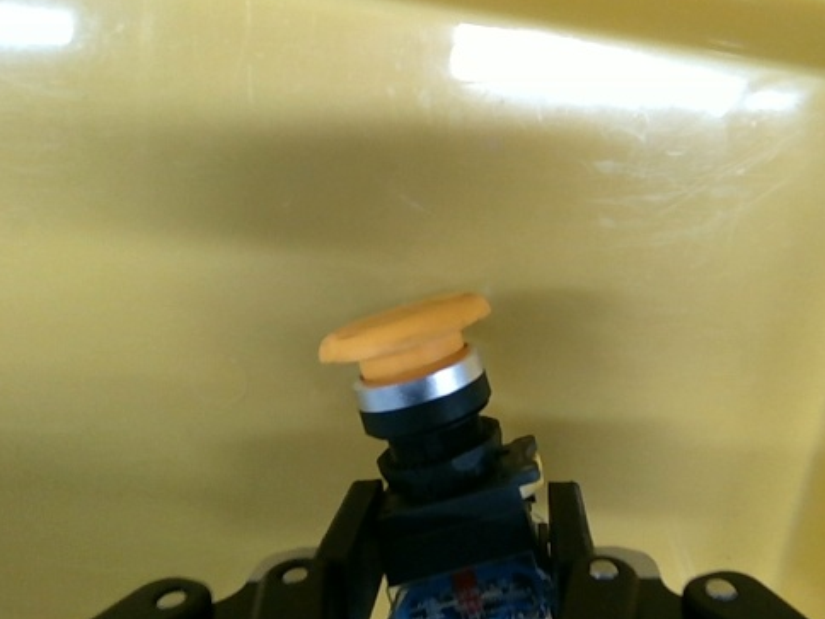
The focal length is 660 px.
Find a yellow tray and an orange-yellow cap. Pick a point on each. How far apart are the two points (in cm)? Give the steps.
Yellow tray: at (726, 149), depth ≈ 16.7 cm
Orange-yellow cap: at (408, 341), depth ≈ 13.7 cm
Offset across the image ≈ 8.9 cm
Depth offset = 16.7 - 13.7 = 3.0 cm
Straight-line distance = √(offset across the image² + depth offset²) = √(8.9² + 3.0²) = 9.4 cm
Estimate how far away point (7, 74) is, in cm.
16.5
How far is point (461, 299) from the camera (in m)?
0.152
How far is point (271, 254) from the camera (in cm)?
17.5
